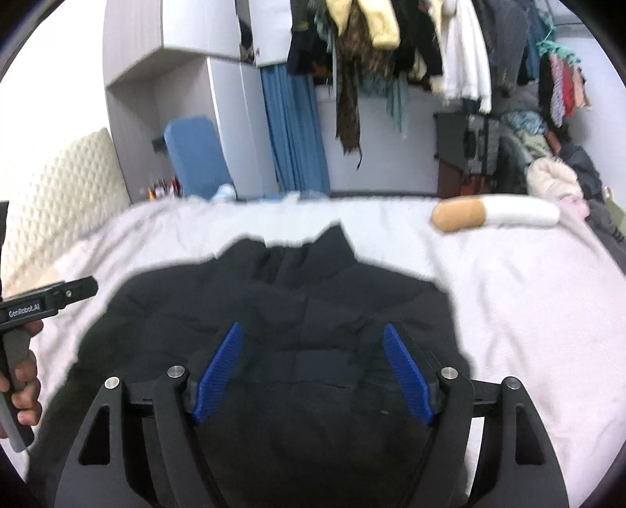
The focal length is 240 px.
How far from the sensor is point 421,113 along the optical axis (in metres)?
1.568

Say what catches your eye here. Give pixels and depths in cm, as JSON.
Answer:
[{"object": "blue chair", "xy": [196, 156], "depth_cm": 94.1}]

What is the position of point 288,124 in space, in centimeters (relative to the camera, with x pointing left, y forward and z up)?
(17.4, 170.5, 110.9)

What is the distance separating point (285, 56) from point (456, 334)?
200.5cm

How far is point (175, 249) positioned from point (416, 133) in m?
1.987

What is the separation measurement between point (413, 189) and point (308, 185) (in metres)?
0.966

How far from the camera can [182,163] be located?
872 mm

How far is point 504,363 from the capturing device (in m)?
0.216

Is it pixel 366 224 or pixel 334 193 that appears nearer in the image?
pixel 366 224

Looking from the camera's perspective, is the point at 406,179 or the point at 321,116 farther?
the point at 406,179

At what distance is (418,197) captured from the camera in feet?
6.592

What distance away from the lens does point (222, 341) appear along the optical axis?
8.9 cm

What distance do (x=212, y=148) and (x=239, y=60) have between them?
2.510 feet

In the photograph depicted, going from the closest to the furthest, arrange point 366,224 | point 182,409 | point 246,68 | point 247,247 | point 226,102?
point 182,409 < point 247,247 < point 366,224 < point 226,102 < point 246,68

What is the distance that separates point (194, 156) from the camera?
3.059 ft

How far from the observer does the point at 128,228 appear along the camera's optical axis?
0.618 m

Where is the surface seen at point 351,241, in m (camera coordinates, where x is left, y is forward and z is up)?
(-0.085, 0.496, 0.042)

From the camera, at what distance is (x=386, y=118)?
1.652 metres
